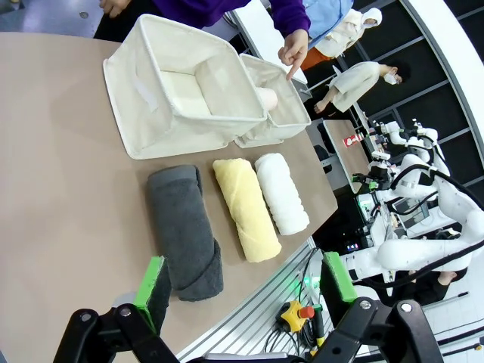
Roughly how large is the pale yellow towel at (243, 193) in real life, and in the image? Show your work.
Physical span ≈ 21.2 cm
Edges: (230, 159), (267, 258)
Span in the image = √((267 − 230)² + (258 − 159)²) = 106 px
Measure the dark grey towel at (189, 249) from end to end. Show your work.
Physical span ≈ 19.9 cm
Edges: (167, 169), (203, 299)
Span in the image = √((203 − 167)² + (299 − 169)²) = 135 px
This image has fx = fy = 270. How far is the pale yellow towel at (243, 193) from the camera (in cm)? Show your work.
Depth = focal length × physical span ÷ span in the image = 270 × 21.2 ÷ 106 = 54.0 cm
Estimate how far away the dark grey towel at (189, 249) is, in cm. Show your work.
Depth = focal length × physical span ÷ span in the image = 270 × 19.9 ÷ 135 = 39.8 cm
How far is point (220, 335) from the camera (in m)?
0.606
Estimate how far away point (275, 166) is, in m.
0.672
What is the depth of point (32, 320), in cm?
22.7
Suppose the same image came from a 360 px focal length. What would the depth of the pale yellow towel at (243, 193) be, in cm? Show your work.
Depth = focal length × physical span ÷ span in the image = 360 × 21.2 ÷ 106 = 72.0 cm
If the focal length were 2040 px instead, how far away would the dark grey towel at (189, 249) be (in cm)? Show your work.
Depth = focal length × physical span ÷ span in the image = 2040 × 19.9 ÷ 135 = 300.7 cm
